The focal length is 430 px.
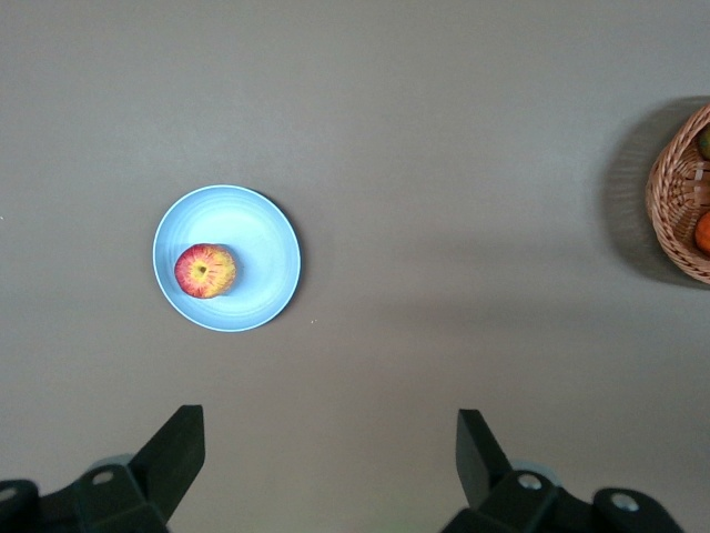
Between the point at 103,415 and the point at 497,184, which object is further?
the point at 103,415

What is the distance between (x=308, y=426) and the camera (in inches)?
25.22

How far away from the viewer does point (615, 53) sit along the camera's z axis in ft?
1.802

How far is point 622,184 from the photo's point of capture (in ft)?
1.896

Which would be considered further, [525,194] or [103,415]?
[103,415]

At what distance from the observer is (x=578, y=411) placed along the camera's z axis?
0.634 m

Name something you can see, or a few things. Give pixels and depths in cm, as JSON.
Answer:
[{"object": "wicker basket", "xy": [683, 199], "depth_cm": 55.5}]

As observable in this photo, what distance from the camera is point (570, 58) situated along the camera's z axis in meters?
0.550

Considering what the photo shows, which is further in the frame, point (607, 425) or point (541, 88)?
point (607, 425)

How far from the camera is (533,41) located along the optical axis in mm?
547

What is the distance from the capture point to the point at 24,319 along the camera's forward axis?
2.011ft

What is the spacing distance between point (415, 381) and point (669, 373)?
1.223ft

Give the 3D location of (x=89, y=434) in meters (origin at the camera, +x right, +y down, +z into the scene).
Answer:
(-0.407, 0.247, 0.644)

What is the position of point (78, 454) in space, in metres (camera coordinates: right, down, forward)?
(-0.428, 0.280, 0.650)

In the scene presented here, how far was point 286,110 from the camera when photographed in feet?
1.845

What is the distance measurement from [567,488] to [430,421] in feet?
0.789

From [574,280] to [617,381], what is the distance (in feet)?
0.557

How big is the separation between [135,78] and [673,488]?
38.34 inches
